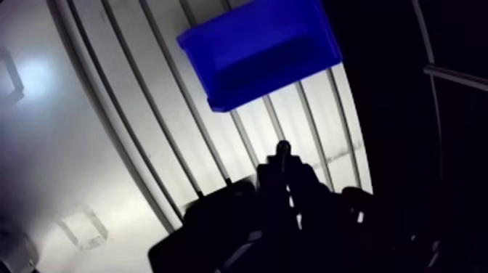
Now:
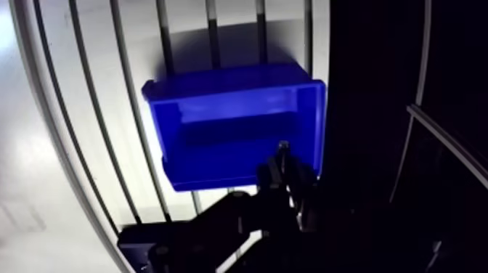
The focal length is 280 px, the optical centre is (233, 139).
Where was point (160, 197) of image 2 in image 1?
[215, 158]
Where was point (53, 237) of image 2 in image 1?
[117, 246]
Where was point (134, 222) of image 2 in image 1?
[196, 198]
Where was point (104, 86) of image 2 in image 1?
[143, 59]
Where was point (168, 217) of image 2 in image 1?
[229, 180]
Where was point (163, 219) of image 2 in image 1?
[224, 184]
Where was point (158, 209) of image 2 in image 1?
[217, 173]
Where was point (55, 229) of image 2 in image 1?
[118, 233]
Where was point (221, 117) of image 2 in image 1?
[248, 55]
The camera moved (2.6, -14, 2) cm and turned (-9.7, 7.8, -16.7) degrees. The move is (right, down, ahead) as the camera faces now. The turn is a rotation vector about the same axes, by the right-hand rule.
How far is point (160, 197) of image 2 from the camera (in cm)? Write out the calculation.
Same point in image 1: (215, 158)
Lens distortion: small
With the camera's turn undone = (215, 158) rotated by (9.7, -7.8, 16.7) degrees = (179, 99)
Shift in y = 99 - 197 = -98 px
Pixels from centre = 99 - 139 = -40 px
Depth = (focal length * move down - pixels from centre * move ahead) / shift = (280 * (-14) - (-40) * 2) / (-98) = (-3920 - (-80)) / (-98) = -3840 / (-98) = 39.2 cm
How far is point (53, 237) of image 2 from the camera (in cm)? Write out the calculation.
Same point in image 1: (117, 246)
Lens distortion: too large to triangulate
Estimated depth ~ 41.7 cm
